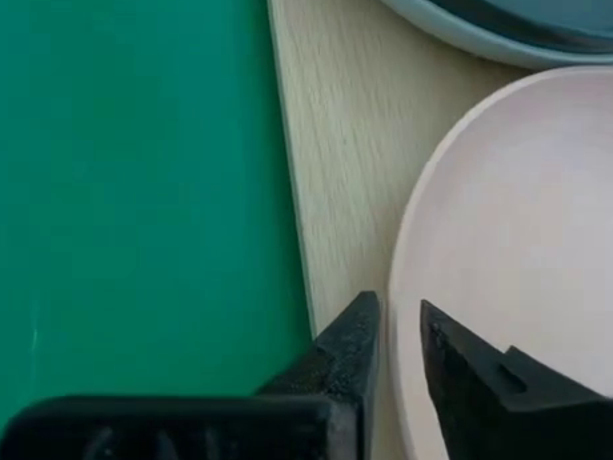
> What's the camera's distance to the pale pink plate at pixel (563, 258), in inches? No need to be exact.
Approximately 6 in.
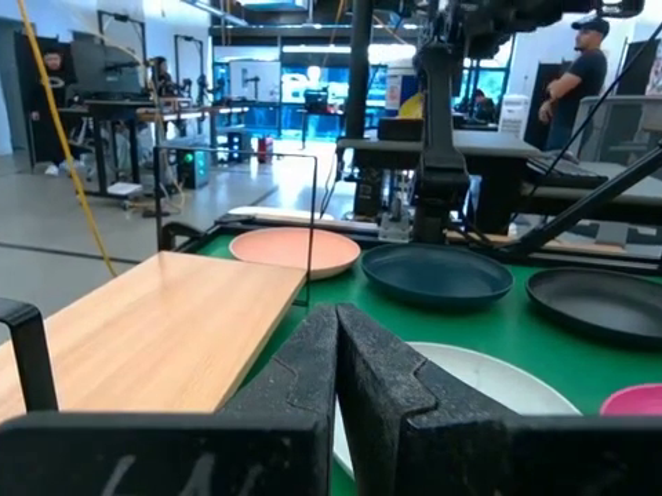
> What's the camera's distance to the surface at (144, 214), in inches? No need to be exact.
Approximately 151 in.
